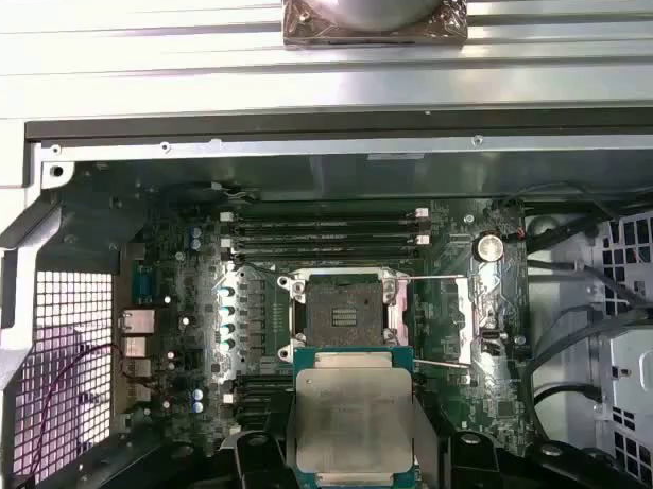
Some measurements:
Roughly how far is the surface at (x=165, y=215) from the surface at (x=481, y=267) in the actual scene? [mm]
Approximately 252 millimeters.
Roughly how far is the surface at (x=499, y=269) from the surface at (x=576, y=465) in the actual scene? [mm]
Approximately 240 millimeters.
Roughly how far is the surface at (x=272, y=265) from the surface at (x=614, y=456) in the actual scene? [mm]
Approximately 301 millimeters.
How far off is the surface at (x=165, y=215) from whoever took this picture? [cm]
Maybe 34 centimeters.
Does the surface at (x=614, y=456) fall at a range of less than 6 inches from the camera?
no
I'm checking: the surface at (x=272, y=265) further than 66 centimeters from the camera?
no
